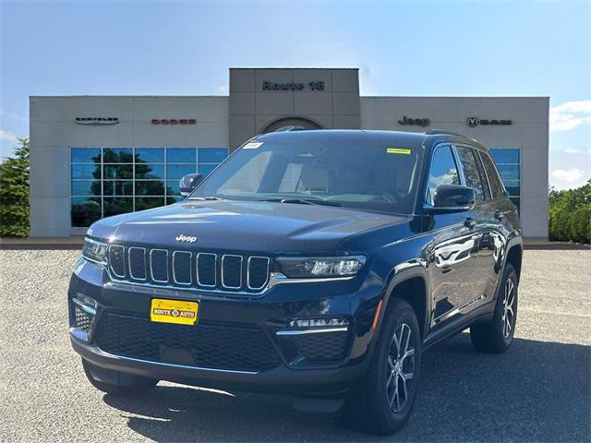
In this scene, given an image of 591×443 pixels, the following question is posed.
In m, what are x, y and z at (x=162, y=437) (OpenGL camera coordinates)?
(-0.79, -1.29, -4.48)

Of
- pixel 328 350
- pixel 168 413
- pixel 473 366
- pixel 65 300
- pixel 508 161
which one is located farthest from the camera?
pixel 508 161

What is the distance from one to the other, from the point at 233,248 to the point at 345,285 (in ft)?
2.13

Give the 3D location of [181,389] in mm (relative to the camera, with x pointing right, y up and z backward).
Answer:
(-838, -1239, -5555)

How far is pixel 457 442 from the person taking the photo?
4602 mm

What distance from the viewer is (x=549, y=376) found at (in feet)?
21.2

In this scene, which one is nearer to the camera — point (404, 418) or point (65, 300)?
point (404, 418)

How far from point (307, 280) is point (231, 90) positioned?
31575 mm

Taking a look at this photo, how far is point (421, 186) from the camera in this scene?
213 inches

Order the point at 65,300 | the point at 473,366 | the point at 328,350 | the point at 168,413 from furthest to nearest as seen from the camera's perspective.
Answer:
1. the point at 65,300
2. the point at 473,366
3. the point at 168,413
4. the point at 328,350

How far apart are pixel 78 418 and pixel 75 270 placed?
946 millimetres

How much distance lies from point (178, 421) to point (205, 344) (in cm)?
94

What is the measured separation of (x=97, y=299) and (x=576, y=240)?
1222 inches

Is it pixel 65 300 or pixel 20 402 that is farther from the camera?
pixel 65 300

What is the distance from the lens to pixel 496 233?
22.7ft

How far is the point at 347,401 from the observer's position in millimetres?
4457

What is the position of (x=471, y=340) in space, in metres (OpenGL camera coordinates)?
(1.79, -1.21, -7.70)

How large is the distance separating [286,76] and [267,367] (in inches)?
1256

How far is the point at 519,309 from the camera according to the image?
10438mm

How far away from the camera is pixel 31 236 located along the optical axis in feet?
116

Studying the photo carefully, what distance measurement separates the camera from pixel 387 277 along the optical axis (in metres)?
4.36

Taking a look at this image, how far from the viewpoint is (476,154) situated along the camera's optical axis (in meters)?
7.18

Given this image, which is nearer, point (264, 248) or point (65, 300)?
point (264, 248)
